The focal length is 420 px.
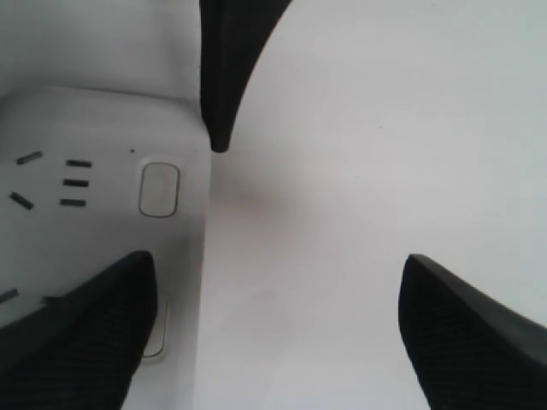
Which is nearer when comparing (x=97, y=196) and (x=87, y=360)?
(x=87, y=360)

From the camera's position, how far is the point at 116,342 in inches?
3.33

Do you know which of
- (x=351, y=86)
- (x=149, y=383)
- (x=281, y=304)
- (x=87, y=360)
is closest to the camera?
(x=87, y=360)

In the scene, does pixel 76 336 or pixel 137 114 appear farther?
pixel 137 114

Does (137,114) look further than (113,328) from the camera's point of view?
Yes

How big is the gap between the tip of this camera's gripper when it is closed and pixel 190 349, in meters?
0.033

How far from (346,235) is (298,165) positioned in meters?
0.035

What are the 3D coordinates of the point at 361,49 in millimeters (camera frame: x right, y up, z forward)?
(41, 63, 194)

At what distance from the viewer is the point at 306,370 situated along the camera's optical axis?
0.159 meters

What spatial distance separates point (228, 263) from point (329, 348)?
51mm

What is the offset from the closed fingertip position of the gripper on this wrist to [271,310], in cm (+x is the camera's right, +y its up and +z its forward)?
(-0.2, -1.3, 4.1)

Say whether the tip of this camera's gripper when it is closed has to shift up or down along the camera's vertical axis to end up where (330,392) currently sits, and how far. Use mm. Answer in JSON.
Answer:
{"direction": "down", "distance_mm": 43}

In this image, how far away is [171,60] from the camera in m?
0.174

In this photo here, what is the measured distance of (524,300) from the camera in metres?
0.184

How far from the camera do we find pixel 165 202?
13.7 cm

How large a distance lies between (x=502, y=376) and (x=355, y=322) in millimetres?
105

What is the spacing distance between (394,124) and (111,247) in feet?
0.423

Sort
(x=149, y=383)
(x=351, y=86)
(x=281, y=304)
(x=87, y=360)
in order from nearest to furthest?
1. (x=87, y=360)
2. (x=149, y=383)
3. (x=281, y=304)
4. (x=351, y=86)

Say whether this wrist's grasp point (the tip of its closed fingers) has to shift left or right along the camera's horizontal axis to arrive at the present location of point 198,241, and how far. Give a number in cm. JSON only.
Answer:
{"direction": "left", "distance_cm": 2.6}

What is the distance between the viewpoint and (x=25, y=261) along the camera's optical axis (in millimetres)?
124

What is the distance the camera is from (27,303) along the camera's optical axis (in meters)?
0.122

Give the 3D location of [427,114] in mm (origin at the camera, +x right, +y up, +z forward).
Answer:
(71, 34, 195)

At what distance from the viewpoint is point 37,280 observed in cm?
12.4

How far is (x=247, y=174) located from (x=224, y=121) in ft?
0.112

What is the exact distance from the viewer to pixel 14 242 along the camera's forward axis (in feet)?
0.410

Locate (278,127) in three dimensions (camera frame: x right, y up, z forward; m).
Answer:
(0.002, 0.025, 0.177)

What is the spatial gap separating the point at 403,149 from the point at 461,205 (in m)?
0.036
